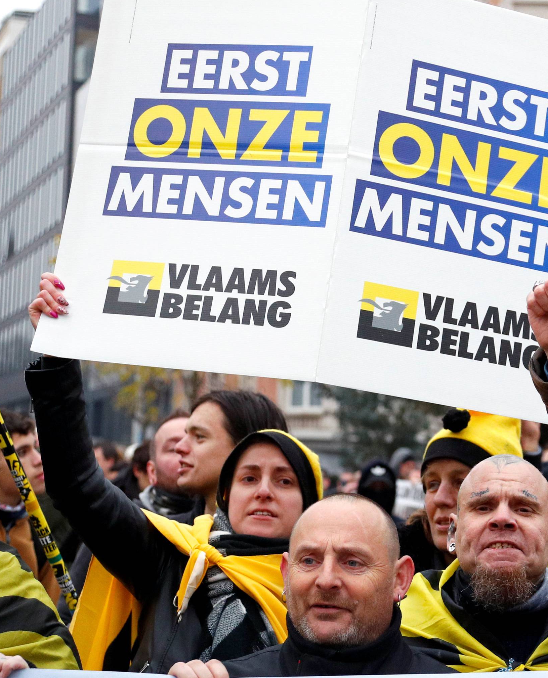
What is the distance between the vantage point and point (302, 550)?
264 centimetres

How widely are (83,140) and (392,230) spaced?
98 cm

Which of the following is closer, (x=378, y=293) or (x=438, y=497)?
(x=378, y=293)

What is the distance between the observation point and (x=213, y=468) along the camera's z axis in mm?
3658

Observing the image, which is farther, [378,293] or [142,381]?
[142,381]

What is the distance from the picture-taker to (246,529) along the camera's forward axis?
3.19 metres

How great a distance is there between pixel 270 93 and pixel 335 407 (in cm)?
3077

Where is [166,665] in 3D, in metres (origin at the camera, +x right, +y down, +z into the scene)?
(-0.28, 0.86, 2.85)

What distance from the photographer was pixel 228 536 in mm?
3152

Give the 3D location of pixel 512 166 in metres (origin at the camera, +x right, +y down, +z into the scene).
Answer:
(0.72, -0.52, 3.26)

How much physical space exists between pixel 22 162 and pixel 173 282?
4942 centimetres

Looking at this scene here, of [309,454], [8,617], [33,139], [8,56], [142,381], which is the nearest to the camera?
[8,617]

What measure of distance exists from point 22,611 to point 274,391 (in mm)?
31090

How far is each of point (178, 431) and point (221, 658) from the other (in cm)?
209

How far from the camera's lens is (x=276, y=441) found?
3.28 m

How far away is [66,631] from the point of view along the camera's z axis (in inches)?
112

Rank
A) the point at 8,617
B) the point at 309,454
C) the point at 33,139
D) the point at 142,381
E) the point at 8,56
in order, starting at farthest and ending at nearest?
1. the point at 8,56
2. the point at 33,139
3. the point at 142,381
4. the point at 309,454
5. the point at 8,617

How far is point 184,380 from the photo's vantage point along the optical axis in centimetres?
2086

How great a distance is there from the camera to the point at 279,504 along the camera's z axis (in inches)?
127

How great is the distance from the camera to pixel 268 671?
2.59 metres

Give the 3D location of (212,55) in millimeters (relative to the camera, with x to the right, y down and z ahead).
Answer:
(-188, -868, 3313)

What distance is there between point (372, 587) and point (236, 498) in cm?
74

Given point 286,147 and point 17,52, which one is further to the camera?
point 17,52
